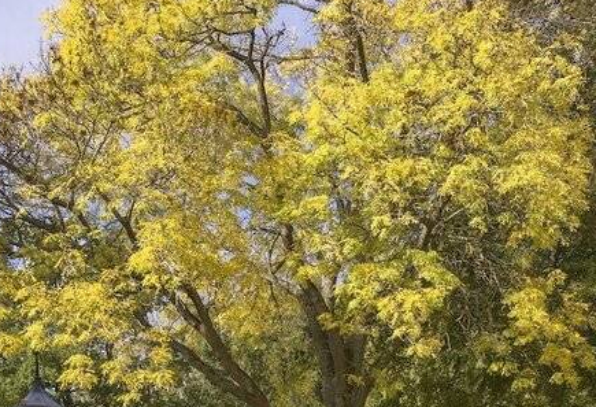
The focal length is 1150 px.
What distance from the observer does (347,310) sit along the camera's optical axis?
18678 millimetres

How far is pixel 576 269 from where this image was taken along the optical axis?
23.7 m

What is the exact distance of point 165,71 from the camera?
747 inches

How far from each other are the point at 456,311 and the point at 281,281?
10.6 ft

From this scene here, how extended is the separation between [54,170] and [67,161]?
1.79 feet

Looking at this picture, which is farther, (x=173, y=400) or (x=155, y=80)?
(x=173, y=400)

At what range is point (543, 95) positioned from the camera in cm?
1829

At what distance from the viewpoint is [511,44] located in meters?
17.7

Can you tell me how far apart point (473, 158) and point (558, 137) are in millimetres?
1794

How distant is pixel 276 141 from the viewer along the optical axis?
19087 mm

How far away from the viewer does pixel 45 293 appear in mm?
18378

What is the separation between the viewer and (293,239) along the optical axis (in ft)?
67.0

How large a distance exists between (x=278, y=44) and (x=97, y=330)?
6.16m

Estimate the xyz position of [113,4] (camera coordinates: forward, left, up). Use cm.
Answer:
(1898, 302, 323)

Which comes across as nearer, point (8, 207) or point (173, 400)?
point (8, 207)

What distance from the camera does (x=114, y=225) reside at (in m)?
21.0

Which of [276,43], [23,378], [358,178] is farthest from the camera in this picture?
[23,378]

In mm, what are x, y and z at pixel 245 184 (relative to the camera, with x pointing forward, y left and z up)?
(19525, 880, 321)

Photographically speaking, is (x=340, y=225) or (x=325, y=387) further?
(x=325, y=387)

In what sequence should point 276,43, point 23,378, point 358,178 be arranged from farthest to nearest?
point 23,378 > point 276,43 > point 358,178

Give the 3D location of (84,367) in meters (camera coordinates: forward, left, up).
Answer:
(18.88, 3.53, -2.71)

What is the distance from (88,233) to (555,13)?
943 centimetres

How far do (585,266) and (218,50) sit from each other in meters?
8.79
